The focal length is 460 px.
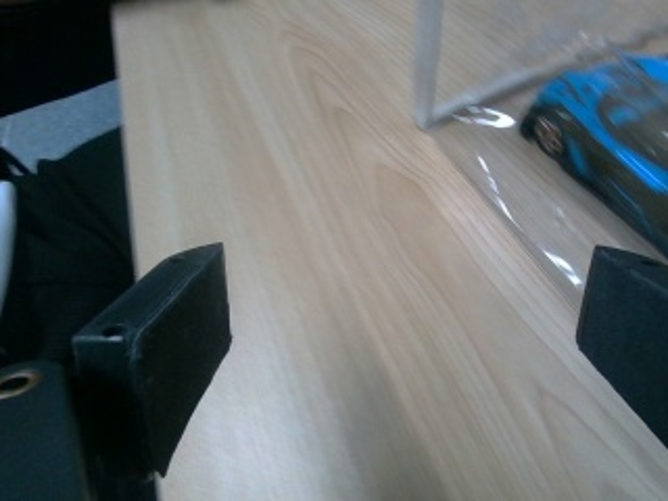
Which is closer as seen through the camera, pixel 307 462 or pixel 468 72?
pixel 307 462

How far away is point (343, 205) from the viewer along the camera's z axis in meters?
0.216

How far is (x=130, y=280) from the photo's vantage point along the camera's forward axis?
0.971 feet

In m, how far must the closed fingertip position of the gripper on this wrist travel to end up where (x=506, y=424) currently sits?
0.070

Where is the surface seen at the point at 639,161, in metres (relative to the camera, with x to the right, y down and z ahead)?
(0.116, -0.034, 0.165)

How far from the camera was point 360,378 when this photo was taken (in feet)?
0.529

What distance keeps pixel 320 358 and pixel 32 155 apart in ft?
5.390

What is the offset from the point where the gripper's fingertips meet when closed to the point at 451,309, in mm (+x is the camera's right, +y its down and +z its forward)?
(30, 16, 59)

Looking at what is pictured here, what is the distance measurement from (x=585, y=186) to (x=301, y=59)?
20.5 cm

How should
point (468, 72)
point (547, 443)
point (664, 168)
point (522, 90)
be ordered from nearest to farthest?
point (547, 443), point (664, 168), point (522, 90), point (468, 72)

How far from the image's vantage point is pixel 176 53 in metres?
0.354

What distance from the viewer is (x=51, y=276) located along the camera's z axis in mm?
280

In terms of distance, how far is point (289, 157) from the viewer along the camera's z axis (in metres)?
0.247

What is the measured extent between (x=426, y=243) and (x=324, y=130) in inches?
3.97

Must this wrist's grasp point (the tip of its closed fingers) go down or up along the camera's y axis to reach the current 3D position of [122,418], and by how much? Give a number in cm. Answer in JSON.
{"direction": "down", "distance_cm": 1.8}

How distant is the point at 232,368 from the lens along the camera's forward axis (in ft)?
0.573

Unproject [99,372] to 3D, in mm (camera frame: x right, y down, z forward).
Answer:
(-33, 17, 65)

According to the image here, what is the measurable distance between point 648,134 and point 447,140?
0.088 m

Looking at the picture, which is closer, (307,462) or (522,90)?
(307,462)

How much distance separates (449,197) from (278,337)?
0.323 ft

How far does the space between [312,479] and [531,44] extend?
0.870 ft

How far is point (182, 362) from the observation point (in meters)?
0.078

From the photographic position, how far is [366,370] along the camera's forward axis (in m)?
0.163

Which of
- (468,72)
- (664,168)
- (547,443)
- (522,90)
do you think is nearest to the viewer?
(547,443)

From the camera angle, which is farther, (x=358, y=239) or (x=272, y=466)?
(x=358, y=239)

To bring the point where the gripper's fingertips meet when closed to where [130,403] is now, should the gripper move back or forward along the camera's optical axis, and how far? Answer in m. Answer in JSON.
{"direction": "back", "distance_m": 0.046}

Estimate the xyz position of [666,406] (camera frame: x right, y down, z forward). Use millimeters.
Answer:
(56, 26, 73)
